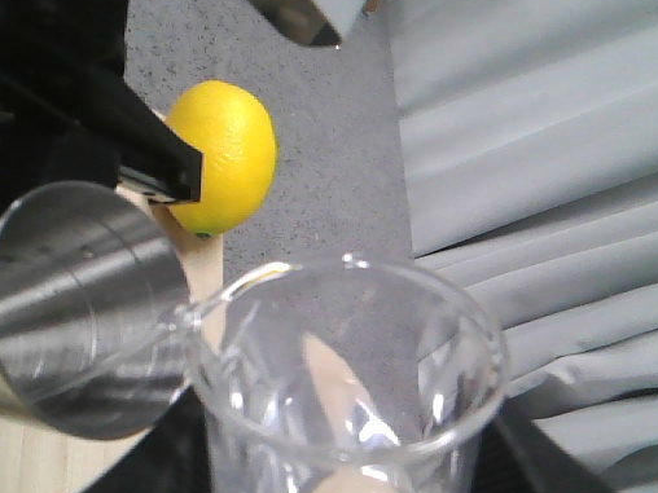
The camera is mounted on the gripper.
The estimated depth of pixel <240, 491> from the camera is 88 millimeters.
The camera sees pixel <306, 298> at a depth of 114 millimeters.
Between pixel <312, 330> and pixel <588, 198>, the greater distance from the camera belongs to pixel <588, 198>.
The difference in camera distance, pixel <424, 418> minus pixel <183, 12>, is -346 millimeters.
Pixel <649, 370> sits 518 millimeters from the camera.
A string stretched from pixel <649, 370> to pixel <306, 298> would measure 494 millimeters.
